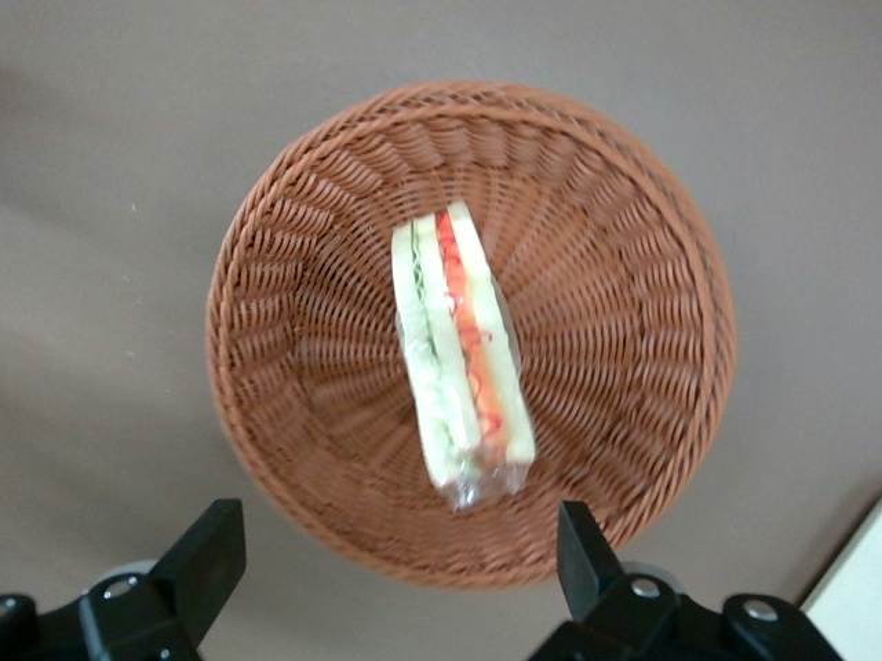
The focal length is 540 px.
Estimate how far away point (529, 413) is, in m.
0.34
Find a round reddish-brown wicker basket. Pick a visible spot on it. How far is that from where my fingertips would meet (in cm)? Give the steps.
Where the fingertips would meet: at (405, 508), depth ~ 16.3 cm
Round reddish-brown wicker basket: at (291, 415), depth ~ 34.4 cm
Forward = object depth - fingertip depth = 34.4 - 16.3 = 18.1 cm
Right of the fingertips ~ -8.7 cm
Down from the fingertips ~ -0.2 cm
Total distance = sqrt(forward**2 + right**2 + down**2) = sqrt(18.1**2 + (-8.7)**2 + (-0.2)**2) = 20.1 cm
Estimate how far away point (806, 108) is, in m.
0.30
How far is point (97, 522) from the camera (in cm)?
40.1
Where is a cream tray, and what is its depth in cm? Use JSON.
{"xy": [857, 594], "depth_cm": 37.1}
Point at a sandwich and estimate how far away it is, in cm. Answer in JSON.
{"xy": [458, 358], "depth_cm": 24.7}
